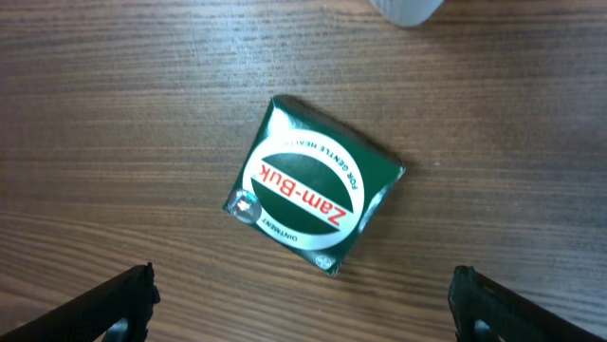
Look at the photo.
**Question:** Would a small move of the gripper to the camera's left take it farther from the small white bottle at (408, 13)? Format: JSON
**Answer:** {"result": "yes"}

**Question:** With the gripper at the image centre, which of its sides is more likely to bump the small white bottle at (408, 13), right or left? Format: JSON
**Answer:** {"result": "right"}

